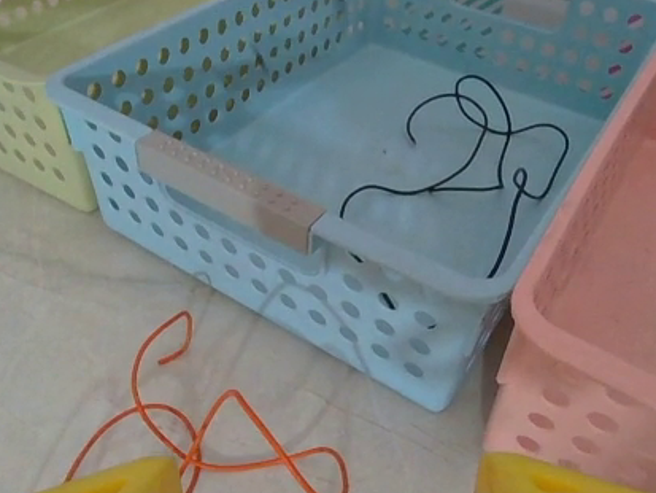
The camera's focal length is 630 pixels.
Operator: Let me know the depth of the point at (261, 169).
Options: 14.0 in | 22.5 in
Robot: 14.0 in
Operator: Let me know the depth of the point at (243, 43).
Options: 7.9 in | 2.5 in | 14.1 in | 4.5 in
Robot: 14.1 in
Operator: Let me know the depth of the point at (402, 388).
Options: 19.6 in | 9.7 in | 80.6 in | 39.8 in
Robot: 9.7 in
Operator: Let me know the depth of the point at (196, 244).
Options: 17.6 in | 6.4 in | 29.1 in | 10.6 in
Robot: 10.6 in
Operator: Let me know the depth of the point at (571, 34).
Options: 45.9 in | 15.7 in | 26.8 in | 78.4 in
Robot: 15.7 in
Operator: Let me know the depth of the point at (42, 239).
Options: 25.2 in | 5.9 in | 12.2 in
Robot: 12.2 in
